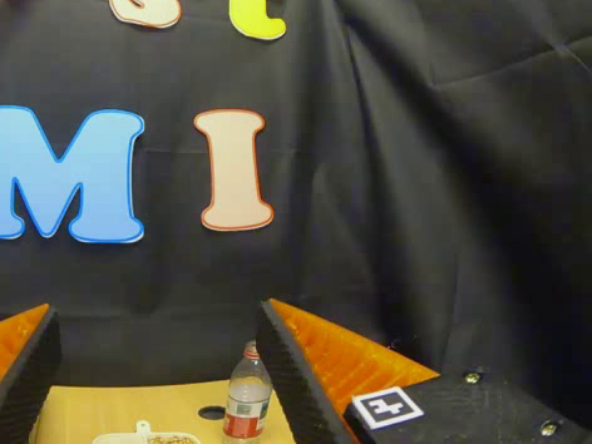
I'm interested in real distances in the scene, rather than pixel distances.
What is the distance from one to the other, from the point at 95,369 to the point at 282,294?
438 millimetres

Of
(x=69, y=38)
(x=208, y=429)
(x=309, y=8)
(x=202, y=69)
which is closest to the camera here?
(x=208, y=429)

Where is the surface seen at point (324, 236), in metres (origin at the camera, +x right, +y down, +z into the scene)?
(0.072, 0.042, 1.011)

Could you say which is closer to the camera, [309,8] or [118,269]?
[118,269]

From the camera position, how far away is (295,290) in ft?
3.08

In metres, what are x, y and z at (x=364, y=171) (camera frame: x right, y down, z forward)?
(0.190, -0.147, 1.093)

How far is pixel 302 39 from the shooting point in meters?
1.12

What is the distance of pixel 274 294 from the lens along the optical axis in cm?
90.2

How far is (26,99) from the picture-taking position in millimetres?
634

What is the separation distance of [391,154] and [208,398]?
0.79m

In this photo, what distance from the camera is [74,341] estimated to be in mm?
645

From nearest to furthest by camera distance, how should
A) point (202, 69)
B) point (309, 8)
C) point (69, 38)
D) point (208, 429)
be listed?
point (208, 429) < point (69, 38) < point (202, 69) < point (309, 8)

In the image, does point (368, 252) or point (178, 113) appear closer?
point (178, 113)

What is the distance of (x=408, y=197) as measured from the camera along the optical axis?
102.6cm

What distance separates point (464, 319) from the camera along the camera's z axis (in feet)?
2.99

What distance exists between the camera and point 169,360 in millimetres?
739

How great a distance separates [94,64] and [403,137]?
0.82 m

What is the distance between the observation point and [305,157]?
3.362 feet

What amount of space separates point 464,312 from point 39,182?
999 mm

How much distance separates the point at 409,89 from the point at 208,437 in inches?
40.51

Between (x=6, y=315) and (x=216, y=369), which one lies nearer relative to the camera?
(x=6, y=315)

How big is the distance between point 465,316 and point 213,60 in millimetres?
952

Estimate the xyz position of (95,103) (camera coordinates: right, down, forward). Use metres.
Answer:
(-0.405, -0.273, 0.719)
